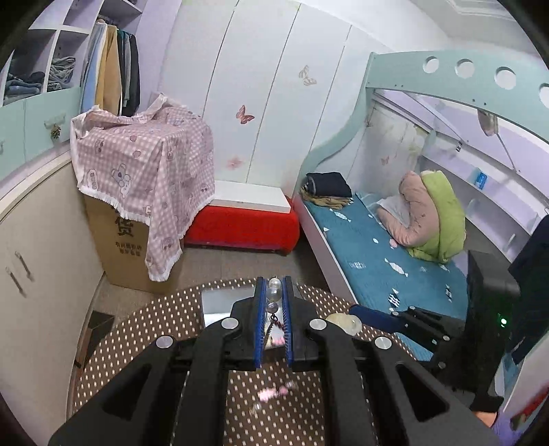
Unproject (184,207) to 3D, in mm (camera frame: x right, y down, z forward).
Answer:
(-423, -104, 914)

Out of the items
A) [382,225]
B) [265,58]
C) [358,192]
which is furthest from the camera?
[358,192]

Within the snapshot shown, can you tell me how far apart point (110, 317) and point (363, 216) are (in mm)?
1756

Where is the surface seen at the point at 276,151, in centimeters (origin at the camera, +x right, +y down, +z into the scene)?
(0.8, -57.1, 147.5)

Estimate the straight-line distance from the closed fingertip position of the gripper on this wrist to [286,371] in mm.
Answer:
209

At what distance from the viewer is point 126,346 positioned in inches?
8.33

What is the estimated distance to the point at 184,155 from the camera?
0.81m

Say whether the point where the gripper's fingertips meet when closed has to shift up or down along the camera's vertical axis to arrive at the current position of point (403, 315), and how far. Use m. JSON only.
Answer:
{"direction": "down", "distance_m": 0.049}

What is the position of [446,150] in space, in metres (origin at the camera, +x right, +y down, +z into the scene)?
(1.564, -0.732, 1.374)

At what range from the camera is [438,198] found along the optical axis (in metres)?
1.12

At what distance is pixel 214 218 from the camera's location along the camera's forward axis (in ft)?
4.19

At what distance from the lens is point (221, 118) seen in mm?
1254

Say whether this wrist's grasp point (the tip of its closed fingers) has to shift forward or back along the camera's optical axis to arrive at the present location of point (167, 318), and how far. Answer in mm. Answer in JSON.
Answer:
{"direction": "forward", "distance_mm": 147}

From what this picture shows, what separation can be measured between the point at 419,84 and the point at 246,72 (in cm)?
105.4

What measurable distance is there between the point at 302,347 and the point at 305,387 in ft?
0.82

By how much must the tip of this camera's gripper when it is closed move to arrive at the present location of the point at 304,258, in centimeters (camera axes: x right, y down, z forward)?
(22.1, 18.7, 149.6)

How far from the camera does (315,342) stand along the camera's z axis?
0.07 m

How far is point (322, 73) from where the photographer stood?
116.2 centimetres

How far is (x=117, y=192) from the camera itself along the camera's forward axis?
64.3cm

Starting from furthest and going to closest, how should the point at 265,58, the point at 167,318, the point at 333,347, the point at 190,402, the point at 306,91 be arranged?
the point at 306,91
the point at 265,58
the point at 167,318
the point at 333,347
the point at 190,402

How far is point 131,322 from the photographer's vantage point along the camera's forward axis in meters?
0.25

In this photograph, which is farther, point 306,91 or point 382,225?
point 382,225

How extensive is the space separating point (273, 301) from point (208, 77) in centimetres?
146.7

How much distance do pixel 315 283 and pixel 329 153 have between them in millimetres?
967

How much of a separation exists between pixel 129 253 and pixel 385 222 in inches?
64.16

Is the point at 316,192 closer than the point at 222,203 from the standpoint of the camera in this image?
No

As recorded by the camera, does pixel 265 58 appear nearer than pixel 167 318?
No
